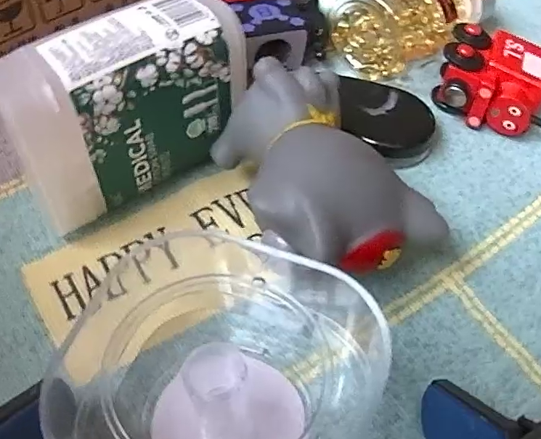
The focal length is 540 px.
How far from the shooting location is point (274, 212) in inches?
5.77

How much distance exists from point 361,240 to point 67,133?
0.090 metres

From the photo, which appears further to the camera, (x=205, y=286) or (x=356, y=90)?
(x=356, y=90)

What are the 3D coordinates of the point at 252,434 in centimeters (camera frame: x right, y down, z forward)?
(-0.5, 5.7, 13.7)

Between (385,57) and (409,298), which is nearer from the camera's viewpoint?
(409,298)

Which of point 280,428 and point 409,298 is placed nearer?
point 280,428

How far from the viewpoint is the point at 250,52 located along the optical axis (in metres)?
0.227

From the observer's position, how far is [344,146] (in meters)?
0.153

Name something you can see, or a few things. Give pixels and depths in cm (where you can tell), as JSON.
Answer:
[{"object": "grey toy animal", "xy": [312, 175], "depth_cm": 14.6}, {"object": "black lid", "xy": [388, 113], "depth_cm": 21.1}, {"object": "clear plastic funnel-like cup", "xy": [218, 392]}, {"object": "white bottle", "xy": [123, 95], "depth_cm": 15.7}]

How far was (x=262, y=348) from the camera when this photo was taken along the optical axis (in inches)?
5.79

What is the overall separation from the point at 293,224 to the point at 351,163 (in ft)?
0.080

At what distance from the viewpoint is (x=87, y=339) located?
5.57 inches

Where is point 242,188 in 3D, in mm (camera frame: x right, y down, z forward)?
(-10, -12, 201)

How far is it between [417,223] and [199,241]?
6.3 centimetres

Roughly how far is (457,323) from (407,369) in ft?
0.080

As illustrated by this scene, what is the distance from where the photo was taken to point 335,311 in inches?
5.57

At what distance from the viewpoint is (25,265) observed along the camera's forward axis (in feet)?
0.586

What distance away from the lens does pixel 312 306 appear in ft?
0.471
